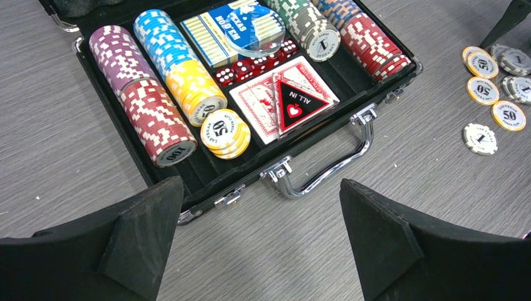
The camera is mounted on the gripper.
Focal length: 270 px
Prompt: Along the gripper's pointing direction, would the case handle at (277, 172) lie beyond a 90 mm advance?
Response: no

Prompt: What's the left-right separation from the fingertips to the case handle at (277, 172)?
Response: Looks like 14 mm right.

